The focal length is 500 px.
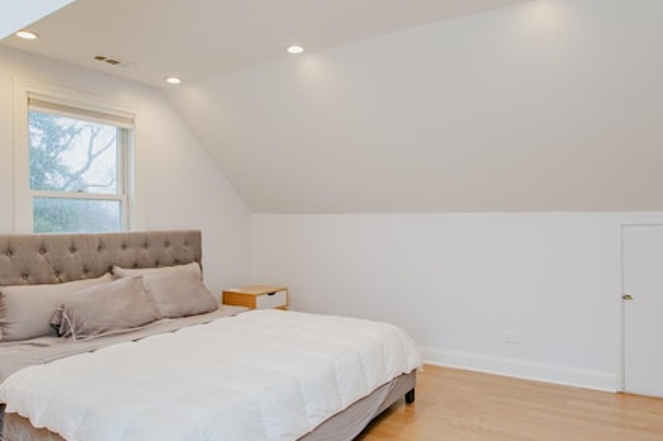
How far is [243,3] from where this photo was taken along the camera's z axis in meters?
2.71

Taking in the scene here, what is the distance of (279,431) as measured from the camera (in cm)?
204

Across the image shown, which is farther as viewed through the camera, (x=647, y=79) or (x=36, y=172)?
(x=36, y=172)

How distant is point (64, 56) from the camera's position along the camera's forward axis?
11.4 feet

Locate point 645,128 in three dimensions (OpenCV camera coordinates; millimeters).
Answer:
(1872, -546, 2964)

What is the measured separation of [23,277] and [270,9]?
2305mm

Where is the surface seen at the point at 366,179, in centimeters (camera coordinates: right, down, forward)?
(30, -34, 423)

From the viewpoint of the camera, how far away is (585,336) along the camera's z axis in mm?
3641

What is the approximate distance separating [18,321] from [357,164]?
262 centimetres

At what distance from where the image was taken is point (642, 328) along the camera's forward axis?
11.5 feet

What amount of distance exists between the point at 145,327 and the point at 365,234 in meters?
2.16

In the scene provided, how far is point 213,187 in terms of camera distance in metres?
4.79

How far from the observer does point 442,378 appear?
384 centimetres

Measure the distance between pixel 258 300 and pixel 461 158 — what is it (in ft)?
7.21

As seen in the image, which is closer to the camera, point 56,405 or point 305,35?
point 56,405

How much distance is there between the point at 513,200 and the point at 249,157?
2322 mm

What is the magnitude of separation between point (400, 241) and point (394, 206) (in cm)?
32

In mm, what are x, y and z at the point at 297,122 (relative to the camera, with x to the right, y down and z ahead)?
(-274, -788, 4016)

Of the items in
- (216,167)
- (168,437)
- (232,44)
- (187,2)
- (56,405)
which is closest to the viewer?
(168,437)

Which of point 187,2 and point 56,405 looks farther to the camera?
point 187,2

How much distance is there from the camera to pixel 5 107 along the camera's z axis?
324cm

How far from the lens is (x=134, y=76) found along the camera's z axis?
155 inches

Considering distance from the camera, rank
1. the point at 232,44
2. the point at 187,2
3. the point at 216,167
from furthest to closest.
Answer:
the point at 216,167, the point at 232,44, the point at 187,2
